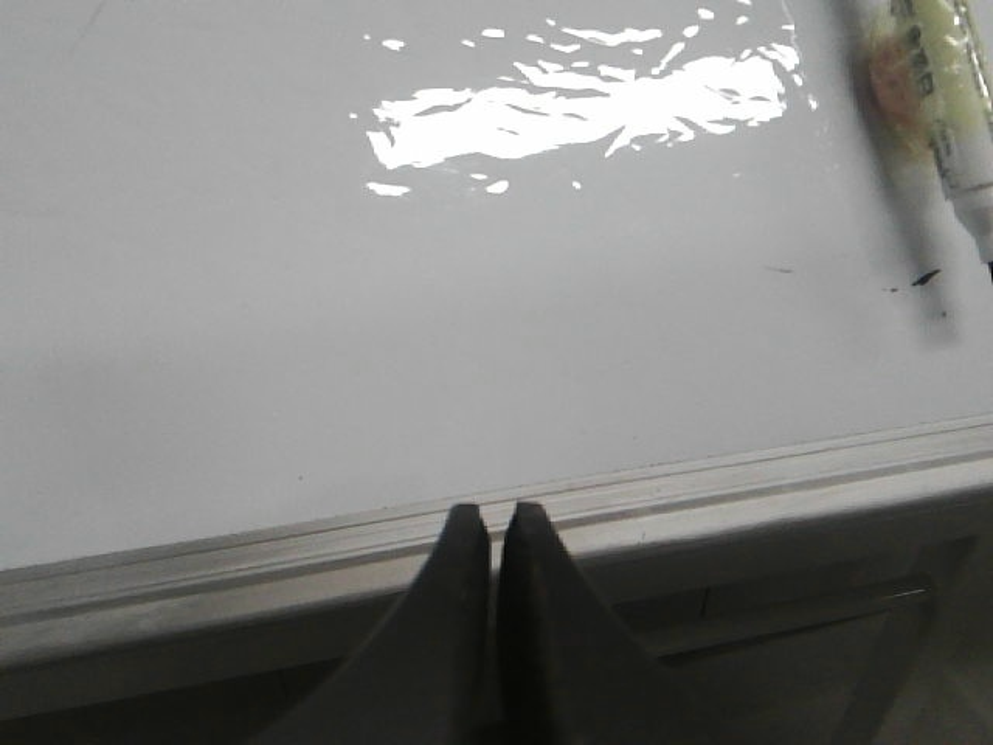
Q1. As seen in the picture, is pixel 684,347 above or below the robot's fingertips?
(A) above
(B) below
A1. (A) above

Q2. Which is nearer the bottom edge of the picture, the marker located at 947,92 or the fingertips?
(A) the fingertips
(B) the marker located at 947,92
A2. (A) the fingertips

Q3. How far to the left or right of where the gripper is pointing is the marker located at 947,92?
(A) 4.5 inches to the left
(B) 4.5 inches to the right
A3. (B) 4.5 inches to the right

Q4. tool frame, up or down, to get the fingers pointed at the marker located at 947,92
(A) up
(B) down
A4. (A) up

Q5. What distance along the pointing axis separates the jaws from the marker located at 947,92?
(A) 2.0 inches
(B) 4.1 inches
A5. (B) 4.1 inches

